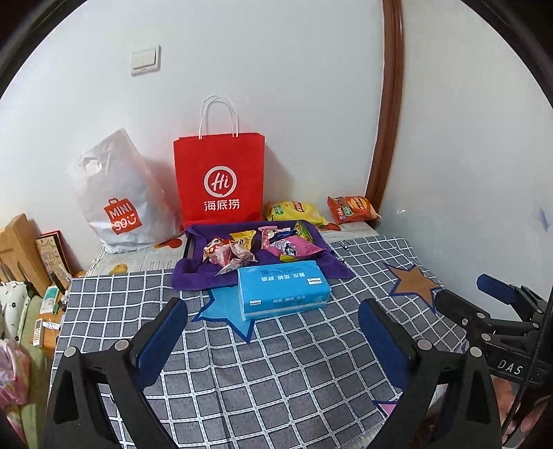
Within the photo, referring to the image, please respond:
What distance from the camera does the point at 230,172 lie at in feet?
1.684

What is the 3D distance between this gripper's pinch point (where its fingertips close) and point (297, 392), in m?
0.215

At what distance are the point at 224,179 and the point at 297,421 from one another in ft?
1.736

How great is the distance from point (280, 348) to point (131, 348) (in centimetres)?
28.6

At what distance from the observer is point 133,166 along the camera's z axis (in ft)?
1.284

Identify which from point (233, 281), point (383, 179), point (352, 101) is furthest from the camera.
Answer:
point (383, 179)

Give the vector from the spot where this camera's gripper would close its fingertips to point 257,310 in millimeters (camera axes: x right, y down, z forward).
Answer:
(-24, 83, 213)

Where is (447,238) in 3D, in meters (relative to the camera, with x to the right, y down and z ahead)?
(0.525, -0.004, 0.477)

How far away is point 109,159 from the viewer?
333 mm

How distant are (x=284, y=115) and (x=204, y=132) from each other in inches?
9.52

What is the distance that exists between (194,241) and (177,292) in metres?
0.171

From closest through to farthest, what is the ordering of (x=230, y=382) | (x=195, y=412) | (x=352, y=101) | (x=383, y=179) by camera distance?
(x=195, y=412), (x=230, y=382), (x=352, y=101), (x=383, y=179)

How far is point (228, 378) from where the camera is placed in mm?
253

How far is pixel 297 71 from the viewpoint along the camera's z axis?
0.477m

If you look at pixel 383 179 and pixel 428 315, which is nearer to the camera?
pixel 428 315

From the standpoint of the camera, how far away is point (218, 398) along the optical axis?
0.224 meters

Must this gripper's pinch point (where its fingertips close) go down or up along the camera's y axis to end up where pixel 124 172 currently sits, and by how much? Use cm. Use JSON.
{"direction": "up", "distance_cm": 18.7}

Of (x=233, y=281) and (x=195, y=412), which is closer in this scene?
(x=195, y=412)

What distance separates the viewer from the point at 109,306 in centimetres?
32.8

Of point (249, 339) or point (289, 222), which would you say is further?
point (289, 222)

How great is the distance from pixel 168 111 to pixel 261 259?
47.7 centimetres

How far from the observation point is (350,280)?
1.481 feet

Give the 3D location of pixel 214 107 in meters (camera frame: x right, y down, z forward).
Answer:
(-0.159, -0.367, 0.489)

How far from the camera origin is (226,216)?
571 mm

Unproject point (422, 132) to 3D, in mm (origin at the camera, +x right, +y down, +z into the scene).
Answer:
(484, -349, 494)

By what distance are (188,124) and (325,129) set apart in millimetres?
424

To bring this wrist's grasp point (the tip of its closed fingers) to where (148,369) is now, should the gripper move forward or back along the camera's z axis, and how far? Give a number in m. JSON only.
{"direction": "back", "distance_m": 0.067}
